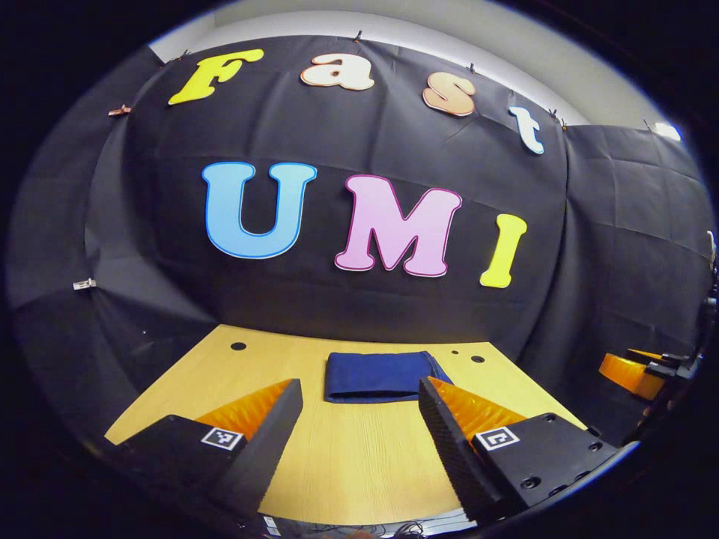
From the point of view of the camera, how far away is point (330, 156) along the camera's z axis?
24.18 inches

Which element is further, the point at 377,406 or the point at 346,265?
the point at 346,265

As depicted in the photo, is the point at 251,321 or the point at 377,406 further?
the point at 251,321

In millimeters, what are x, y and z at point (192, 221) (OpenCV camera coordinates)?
(-524, -174, 604)

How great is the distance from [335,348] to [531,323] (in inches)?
34.72

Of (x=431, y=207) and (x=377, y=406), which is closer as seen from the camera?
(x=377, y=406)

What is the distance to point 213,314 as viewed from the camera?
2.430 feet

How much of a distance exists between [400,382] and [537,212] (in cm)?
85.4

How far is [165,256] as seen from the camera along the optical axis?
0.624 meters

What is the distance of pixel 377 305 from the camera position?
31.03 inches

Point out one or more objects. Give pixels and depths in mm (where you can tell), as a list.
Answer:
- black cloth wall [363,300]: 777 mm
- wooden table [348,457]
- dark blue jeans [377,376]: 635 mm

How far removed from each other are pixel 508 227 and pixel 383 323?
59.8 cm

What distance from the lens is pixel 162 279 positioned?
0.643 meters

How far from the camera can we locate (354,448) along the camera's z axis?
36.8 centimetres

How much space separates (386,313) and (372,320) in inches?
2.18

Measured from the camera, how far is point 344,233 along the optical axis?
695 mm

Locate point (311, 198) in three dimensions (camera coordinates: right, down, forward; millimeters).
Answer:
(-137, -233, 651)

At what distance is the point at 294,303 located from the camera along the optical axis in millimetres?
760
